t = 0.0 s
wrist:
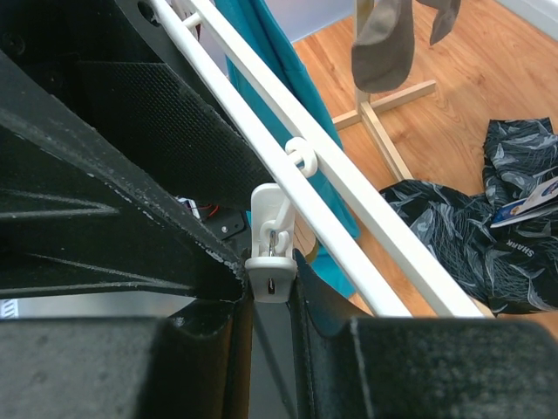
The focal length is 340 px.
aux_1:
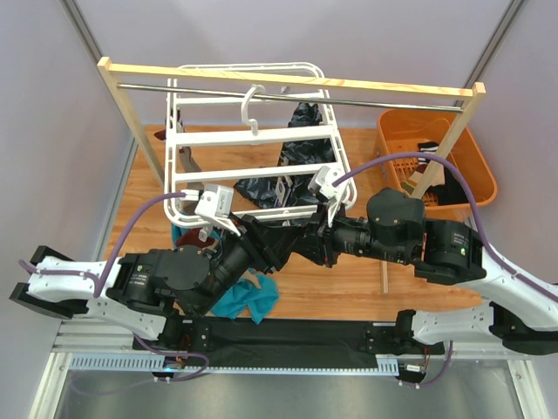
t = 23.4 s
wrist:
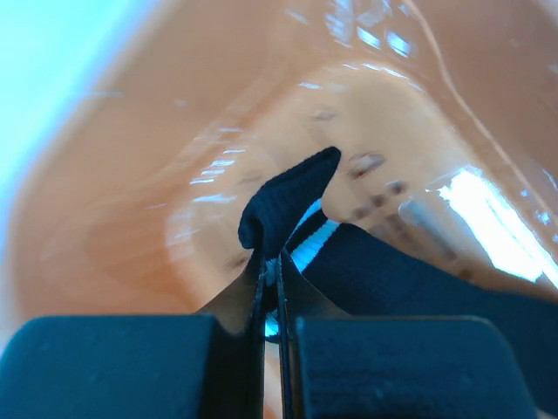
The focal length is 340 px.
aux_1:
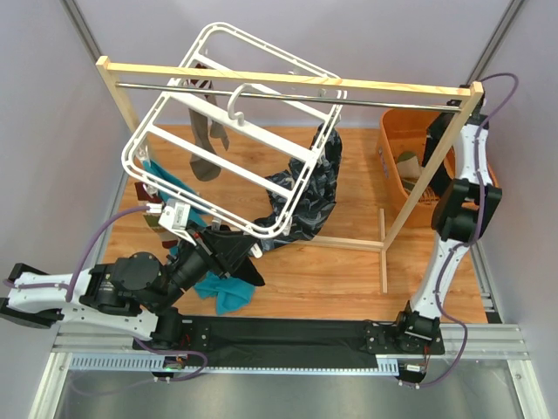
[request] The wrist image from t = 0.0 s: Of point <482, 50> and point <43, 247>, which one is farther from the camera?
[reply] Point <482, 50>.
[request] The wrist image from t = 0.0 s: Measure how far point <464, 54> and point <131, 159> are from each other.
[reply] 68.8 cm.
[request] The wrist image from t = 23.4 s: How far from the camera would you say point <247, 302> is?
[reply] 8.3 cm.
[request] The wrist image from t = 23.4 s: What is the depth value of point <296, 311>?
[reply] 7.6 cm.
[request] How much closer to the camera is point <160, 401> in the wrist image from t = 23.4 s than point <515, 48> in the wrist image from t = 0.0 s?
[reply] 56.9 cm.
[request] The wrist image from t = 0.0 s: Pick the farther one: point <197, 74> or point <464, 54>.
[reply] Point <464, 54>.
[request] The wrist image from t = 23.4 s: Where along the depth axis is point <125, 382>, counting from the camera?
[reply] 3.0 cm.
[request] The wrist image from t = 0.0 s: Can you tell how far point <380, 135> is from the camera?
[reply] 56.8 cm.
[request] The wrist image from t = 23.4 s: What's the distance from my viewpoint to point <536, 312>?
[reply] 21.2 cm.
